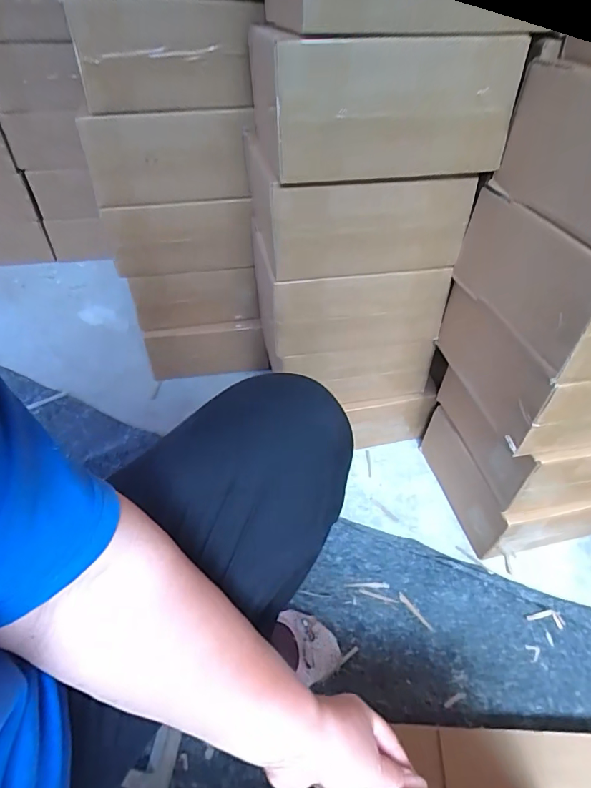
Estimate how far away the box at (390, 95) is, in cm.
50.3
